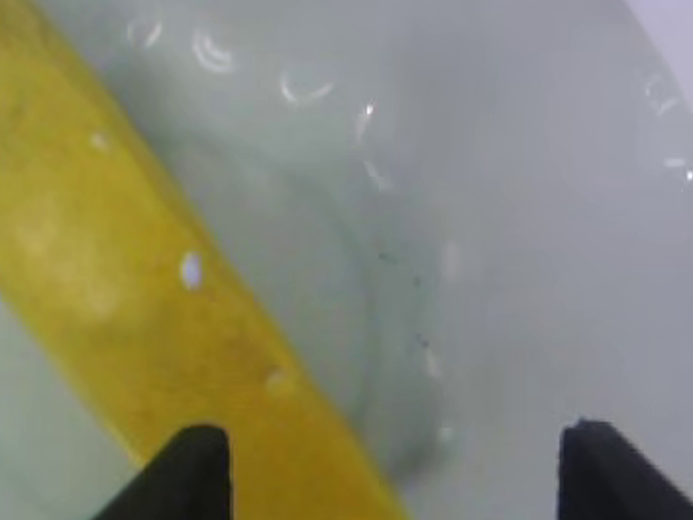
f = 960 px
Need depth of point <507, 77> from the camera. (Unit: inches)
Answer: around 8 in
If you stretched a string from point <85, 218> straight to point <330, 507>, how long would it be? (Unit: inches)
Answer: around 3 in
Of point <85, 218> and point <336, 65>, which sits deeper in the scene?
Answer: point <336, 65>
please estimate depth for point <89, 130>
(Unit: inches)
Answer: around 7 in
depth check: point <330, 507> vs point <165, 85>, which is farther
Answer: point <165, 85>
What's the z-distance of point <644, 311> from the camera? (Unit: inches)
Answer: around 8 in
How far are point <644, 311> and point <336, 65> from each other? (Unit: inches)
Answer: around 3 in
